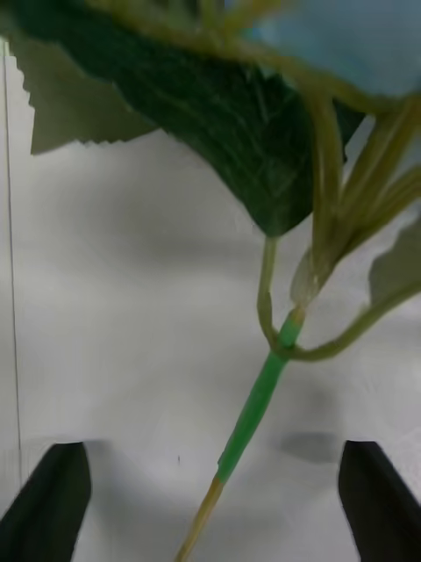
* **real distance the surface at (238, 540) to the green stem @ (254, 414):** 4.4 centimeters
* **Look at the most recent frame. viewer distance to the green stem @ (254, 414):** 10.6 centimeters
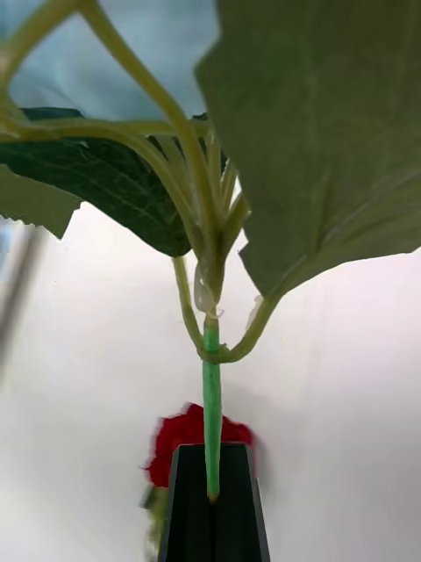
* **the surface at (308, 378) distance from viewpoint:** 27.7 centimeters
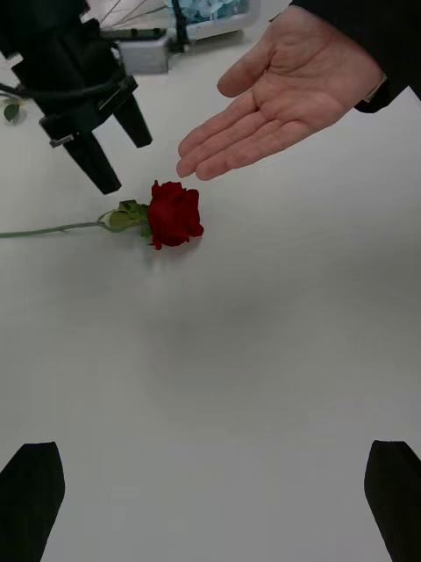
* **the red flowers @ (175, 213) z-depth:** 42.3 centimeters
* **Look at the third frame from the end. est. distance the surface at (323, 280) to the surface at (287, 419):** 4.4 centimeters
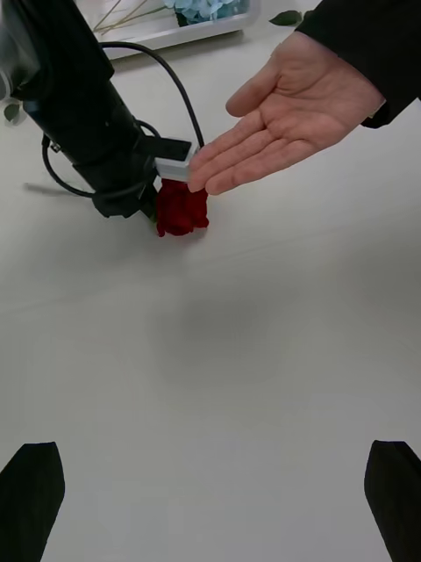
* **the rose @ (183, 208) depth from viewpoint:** 44.2 centimeters
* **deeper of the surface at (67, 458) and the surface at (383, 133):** the surface at (383, 133)
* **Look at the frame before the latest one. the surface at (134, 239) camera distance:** 47.7 centimeters
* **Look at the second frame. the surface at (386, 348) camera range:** 25.2 centimeters
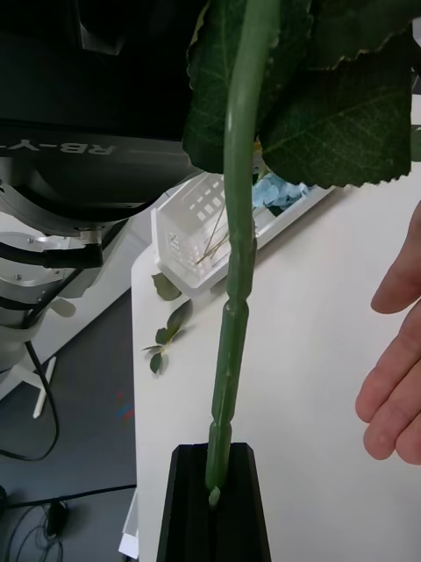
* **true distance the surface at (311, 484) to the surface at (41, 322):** 30.9 centimeters
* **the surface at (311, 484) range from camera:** 34.2 centimeters
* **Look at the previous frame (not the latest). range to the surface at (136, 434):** 37.1 centimeters
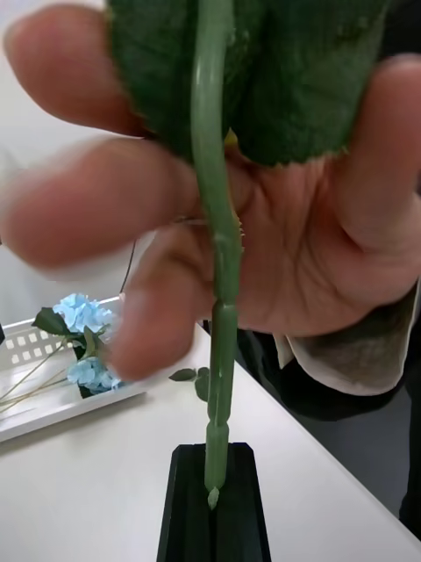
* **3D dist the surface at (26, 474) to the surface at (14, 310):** 185.6 centimeters
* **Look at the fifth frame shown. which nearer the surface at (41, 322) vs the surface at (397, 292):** the surface at (397, 292)
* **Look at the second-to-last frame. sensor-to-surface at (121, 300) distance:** 288.7 centimeters
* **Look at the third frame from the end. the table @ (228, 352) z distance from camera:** 39.7 centimeters
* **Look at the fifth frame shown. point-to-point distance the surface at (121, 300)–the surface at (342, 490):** 269.9 centimeters
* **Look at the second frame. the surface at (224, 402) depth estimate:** 31.0 centimeters
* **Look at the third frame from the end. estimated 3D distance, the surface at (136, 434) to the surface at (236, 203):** 31.8 centimeters
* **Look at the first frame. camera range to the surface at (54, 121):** 9.6 centimeters
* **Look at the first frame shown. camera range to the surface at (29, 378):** 10.6 centimeters
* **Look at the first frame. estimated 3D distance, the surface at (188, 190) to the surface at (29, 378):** 7.5 centimeters
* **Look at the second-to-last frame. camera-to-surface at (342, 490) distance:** 32.1 centimeters
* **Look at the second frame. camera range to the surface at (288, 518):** 26.1 centimeters
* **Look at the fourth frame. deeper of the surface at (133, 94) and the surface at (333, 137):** the surface at (133, 94)
